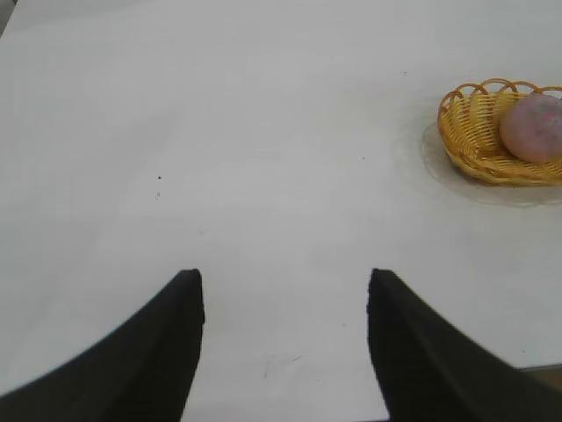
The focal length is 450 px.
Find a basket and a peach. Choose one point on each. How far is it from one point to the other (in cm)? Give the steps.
Basket: at (465, 141), depth ≈ 42.0 cm
Peach: at (533, 128), depth ≈ 39.1 cm
Difference in the image plane ≈ 4.7 cm
Depth difference = 42.0 - 39.1 = 2.9 cm
Total distance = sqrt(difference in the image plane^2 + depth difference^2) = sqrt(4.7^2 + 2.9^2) = 5.5 cm
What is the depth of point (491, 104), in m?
0.438
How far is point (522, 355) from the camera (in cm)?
32.8
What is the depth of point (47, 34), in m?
0.516
